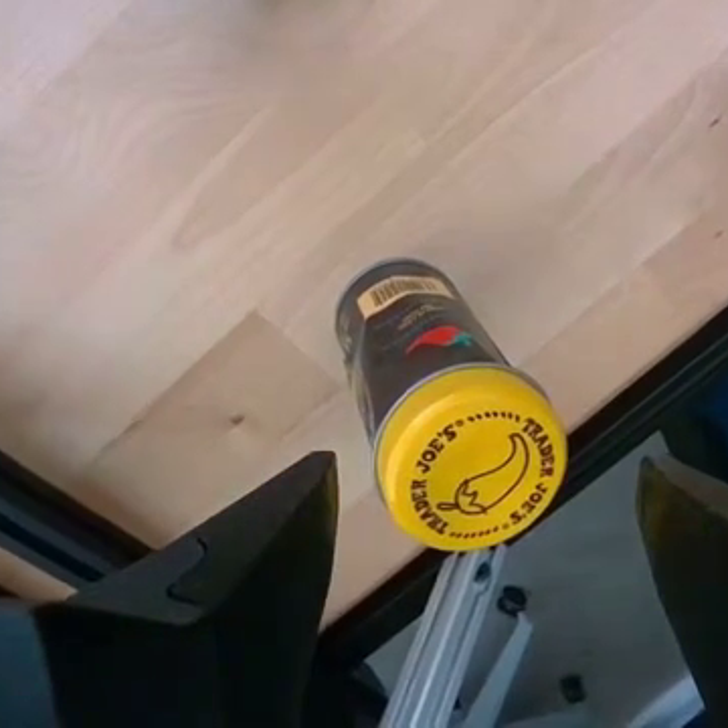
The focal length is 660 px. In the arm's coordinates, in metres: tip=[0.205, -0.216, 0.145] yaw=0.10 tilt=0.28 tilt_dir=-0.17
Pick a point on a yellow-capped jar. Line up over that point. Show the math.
Yellow-capped jar: pixel (439, 407)
Going straight down, the gripper lands at: (329, 256)
Error right in the picture ≈ 0.009 m
Error up in the picture ≈ -0.009 m
Picture right, in the arm's axes = (cos(yaw), sin(yaw)) = (cos(0.10), sin(0.10)) = (0.995, 0.100)
Picture up, in the arm's axes = (-sin(yaw), cos(yaw)) = (-0.100, 0.995)
Move = error right · picture right + error up · picture up = 0.009 · (0.995, 0.100) + (-0.009) · (-0.100, 0.995) = (0.010, -0.008) m
Target = tip + move = (0.205, -0.216) + (0.010, -0.008) = (0.215, -0.224) m
Length of the move = √(0.010² + (-0.008)²) = 0.013 m
Lined up to begin with (within 0.02 m)? 0.013 < 0.02, so yes
